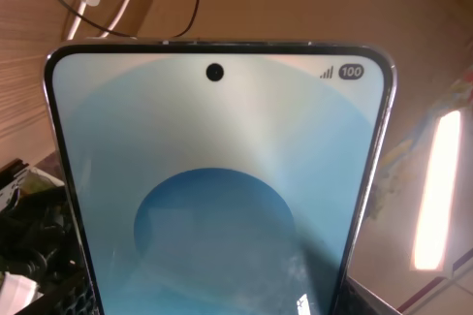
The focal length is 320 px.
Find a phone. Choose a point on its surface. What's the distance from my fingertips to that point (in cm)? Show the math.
Where the fingertips would meet: pixel (212, 286), depth: about 9.5 cm
Phone: pixel (220, 135), depth: about 6.8 cm
Forward = object depth - fingertip depth = 6.8 - 9.5 = -2.7 cm
Right of the fingertips: about 0.2 cm
Down from the fingertips: about -4.2 cm
Total distance = sqrt(forward^2 + right^2 + down^2) = sqrt((-2.7)^2 + 0.2^2 + (-4.2)^2) = 5.0 cm
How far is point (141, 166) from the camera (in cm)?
7.1
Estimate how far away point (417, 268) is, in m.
2.673
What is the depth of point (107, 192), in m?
0.074
